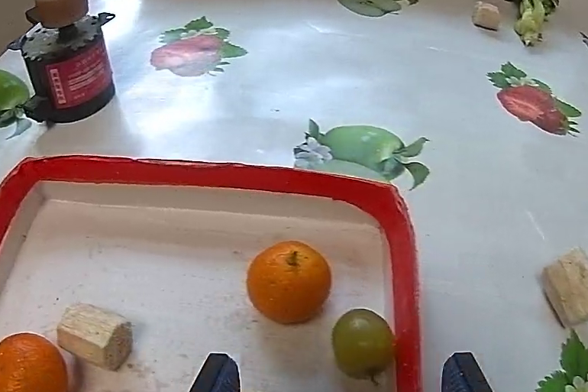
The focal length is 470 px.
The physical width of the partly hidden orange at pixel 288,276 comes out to 3 centimeters.
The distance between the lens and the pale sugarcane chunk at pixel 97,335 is 16 centimeters.
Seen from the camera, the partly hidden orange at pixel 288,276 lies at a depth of 19 centimeters.
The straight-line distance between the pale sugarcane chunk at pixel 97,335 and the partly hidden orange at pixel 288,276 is 8 centimeters.
